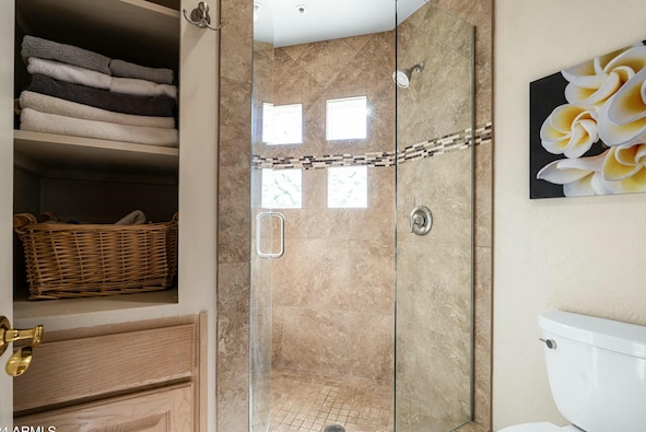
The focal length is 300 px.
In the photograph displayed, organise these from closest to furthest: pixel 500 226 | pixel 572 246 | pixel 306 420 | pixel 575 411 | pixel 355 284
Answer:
pixel 575 411
pixel 572 246
pixel 500 226
pixel 306 420
pixel 355 284

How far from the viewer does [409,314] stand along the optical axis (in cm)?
156

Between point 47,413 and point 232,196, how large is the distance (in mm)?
649

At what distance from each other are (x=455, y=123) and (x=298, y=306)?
1.81 meters

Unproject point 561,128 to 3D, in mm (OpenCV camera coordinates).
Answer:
(1006, -368, 1255)

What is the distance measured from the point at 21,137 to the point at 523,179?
1794 millimetres

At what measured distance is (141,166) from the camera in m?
1.07

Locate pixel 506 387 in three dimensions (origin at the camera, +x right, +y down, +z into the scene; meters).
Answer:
(0.90, 0.84, 1.45)

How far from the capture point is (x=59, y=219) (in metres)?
1.13

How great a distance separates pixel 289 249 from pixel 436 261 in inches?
52.0

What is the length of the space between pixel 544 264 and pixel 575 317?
25 cm

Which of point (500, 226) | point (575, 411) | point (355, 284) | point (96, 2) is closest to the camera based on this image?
point (96, 2)

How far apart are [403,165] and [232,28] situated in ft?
3.33

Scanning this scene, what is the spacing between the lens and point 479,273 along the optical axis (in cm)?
159

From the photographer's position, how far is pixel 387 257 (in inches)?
92.7

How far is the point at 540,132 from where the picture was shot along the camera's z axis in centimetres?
133

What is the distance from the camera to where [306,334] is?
2517 mm

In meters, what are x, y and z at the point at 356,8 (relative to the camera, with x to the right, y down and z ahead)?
(0.24, -1.44, 2.09)

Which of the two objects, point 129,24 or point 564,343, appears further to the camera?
point 564,343

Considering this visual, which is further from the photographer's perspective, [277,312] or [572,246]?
[277,312]

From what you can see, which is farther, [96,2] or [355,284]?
[355,284]

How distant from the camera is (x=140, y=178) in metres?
1.26

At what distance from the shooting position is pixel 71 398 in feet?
2.30
